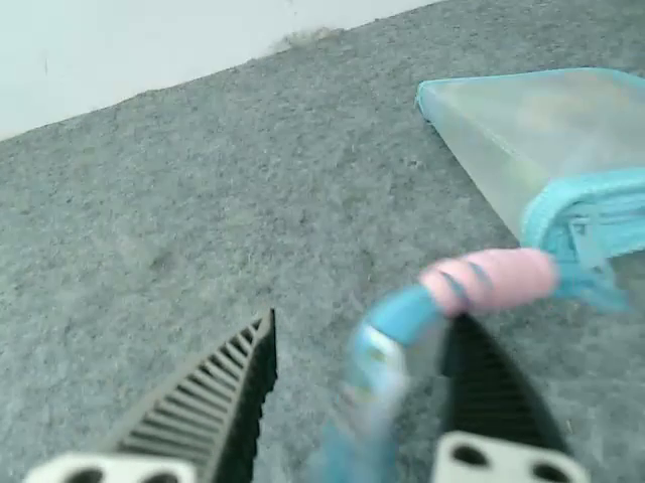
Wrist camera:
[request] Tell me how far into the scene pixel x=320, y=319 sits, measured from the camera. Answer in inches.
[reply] 9.4 in
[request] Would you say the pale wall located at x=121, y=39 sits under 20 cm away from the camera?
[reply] nope
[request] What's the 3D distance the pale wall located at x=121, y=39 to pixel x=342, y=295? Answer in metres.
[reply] 0.302 m
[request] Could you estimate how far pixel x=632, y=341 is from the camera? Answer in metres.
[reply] 0.202 m
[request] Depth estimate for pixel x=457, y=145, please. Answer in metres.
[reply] 0.291 m
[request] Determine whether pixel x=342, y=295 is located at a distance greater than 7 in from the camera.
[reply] yep
